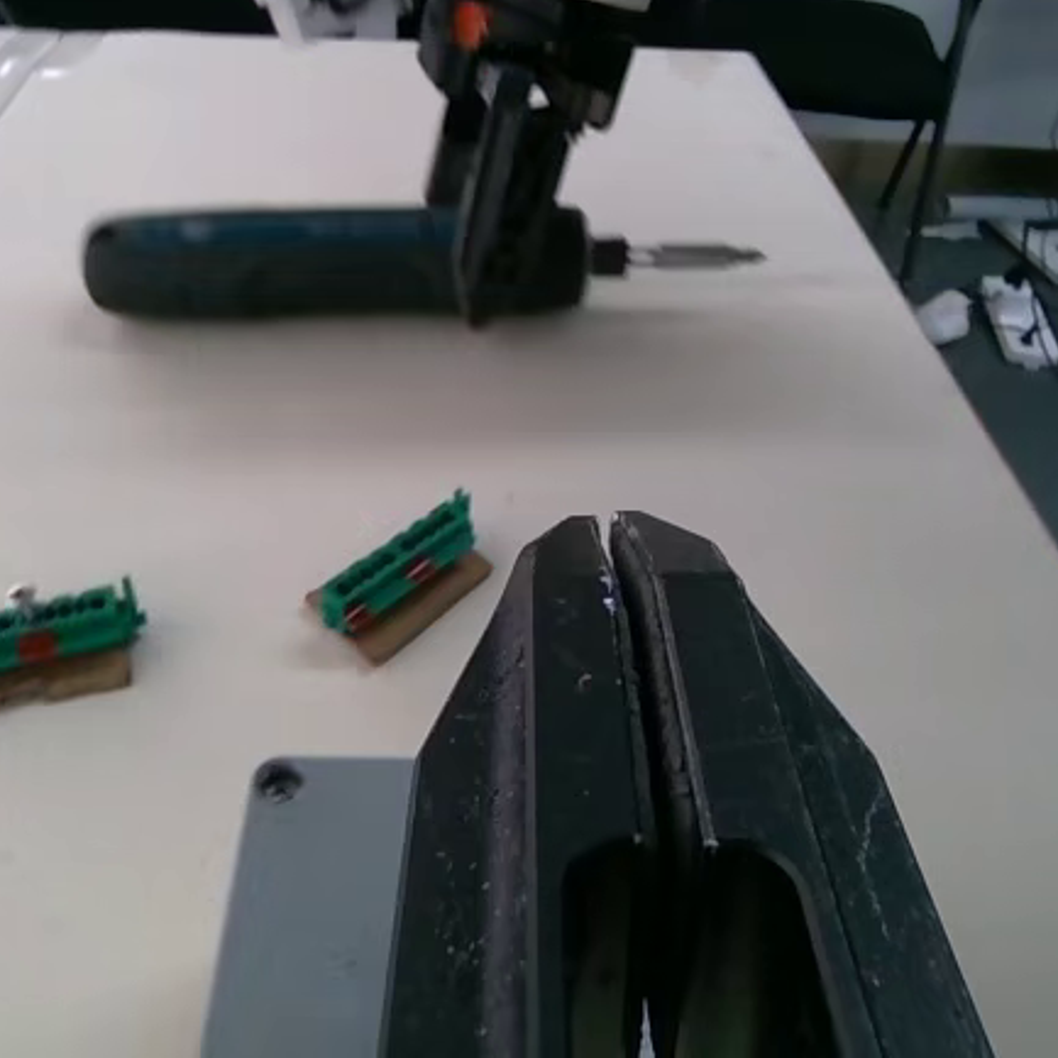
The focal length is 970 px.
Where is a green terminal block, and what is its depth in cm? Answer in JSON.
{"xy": [362, 592], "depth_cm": 23.7}
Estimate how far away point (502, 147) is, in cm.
28.6
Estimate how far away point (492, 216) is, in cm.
30.2
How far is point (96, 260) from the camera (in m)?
0.315
